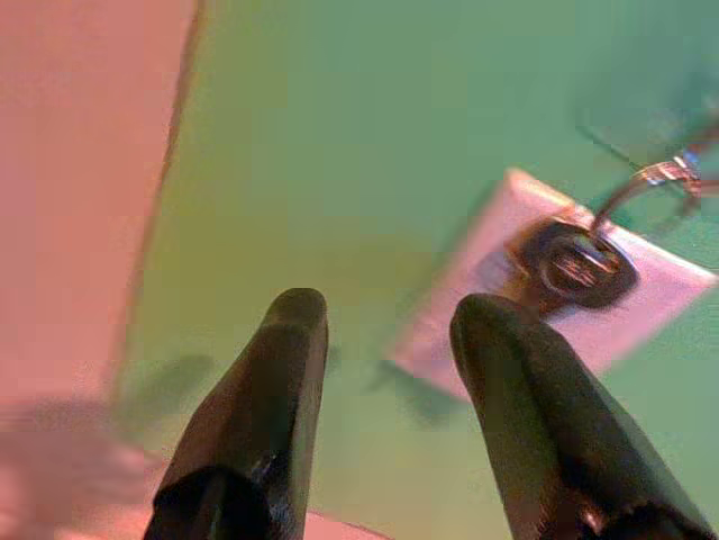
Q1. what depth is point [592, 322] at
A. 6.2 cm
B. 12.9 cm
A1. B.

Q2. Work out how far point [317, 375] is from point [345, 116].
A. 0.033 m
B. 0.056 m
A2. B.

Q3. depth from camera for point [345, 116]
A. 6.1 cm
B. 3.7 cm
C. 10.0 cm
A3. C.

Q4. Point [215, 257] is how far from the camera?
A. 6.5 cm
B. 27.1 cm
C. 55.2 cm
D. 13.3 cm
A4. D.

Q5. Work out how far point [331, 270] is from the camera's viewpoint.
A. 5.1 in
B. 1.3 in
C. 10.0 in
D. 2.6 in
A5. A.

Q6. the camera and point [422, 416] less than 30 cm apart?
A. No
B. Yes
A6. B.

